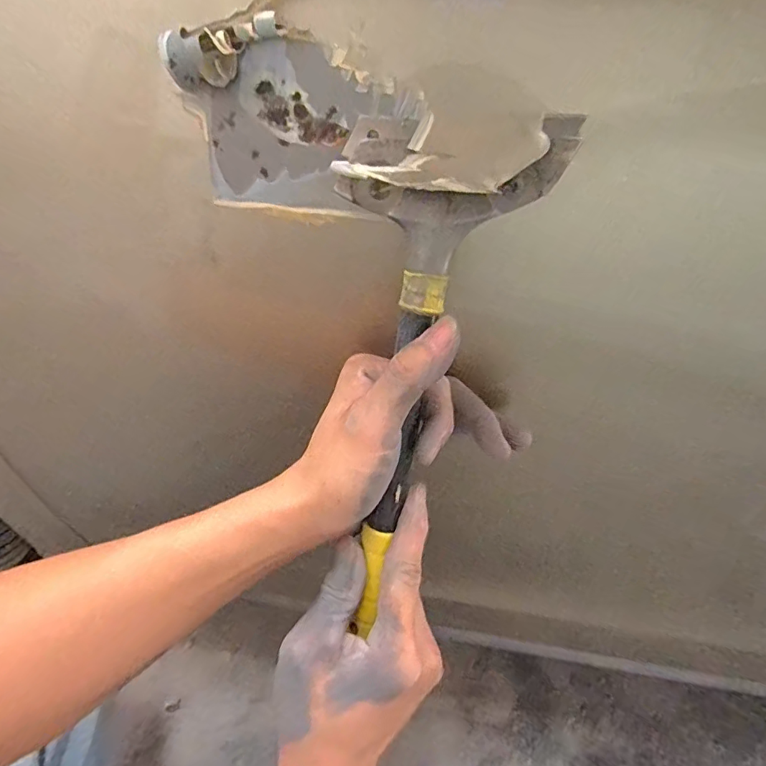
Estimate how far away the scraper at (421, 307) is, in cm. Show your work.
Opposite edges: (572, 115), (351, 633)
Real size ≈ 28.5 cm
Size in pixels = √((572 - 351)² + (633 - 115)²) = 563 px
Focal length ≈ 500 px
Distance from the camera = focal length · real size / size in pixels = 500 · 28.5 / 563 = 25.3 cm
